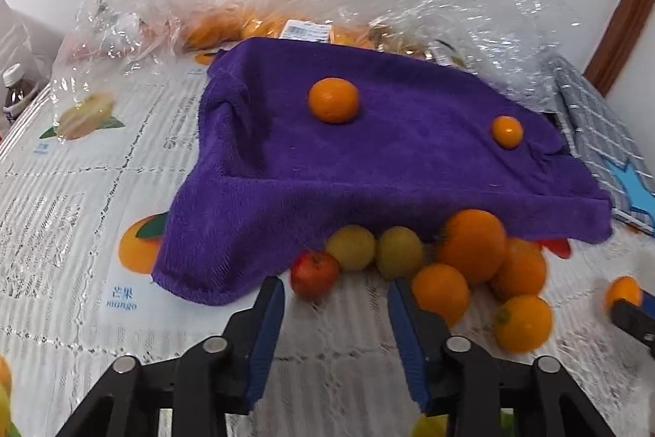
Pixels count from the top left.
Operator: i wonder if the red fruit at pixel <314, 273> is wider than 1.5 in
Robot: No.
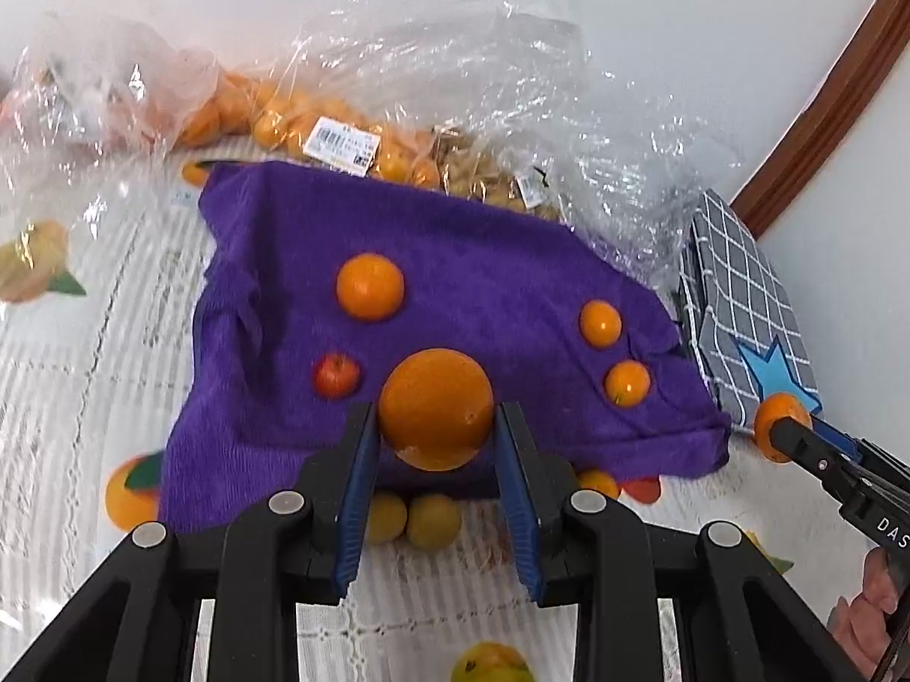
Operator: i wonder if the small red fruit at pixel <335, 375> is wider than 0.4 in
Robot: Yes.
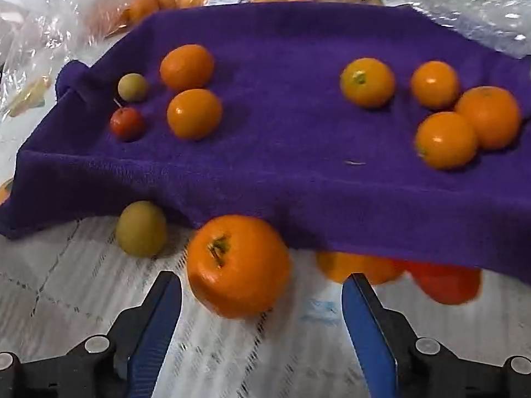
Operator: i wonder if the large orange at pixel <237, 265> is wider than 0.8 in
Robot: Yes.
